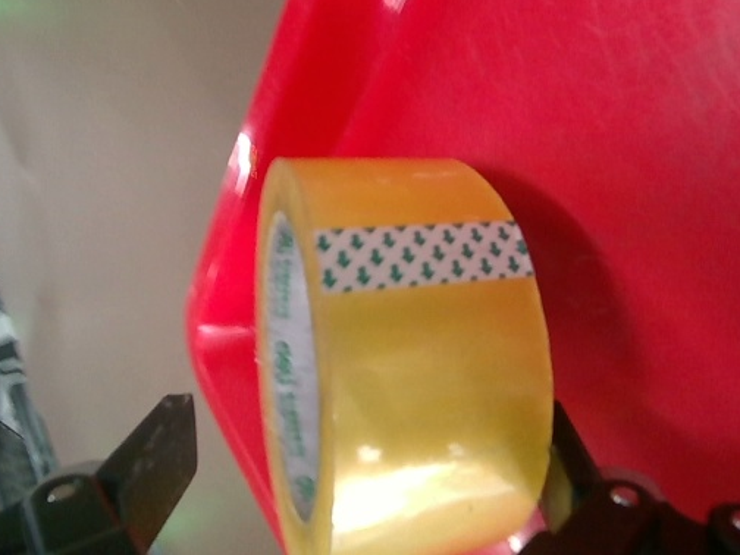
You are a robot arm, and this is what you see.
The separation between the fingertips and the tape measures 5.7 cm.
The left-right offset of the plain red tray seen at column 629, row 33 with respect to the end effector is 6.7 cm right.
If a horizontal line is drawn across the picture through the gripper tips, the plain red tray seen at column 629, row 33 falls above it.
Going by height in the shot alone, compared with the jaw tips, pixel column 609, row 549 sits lower.
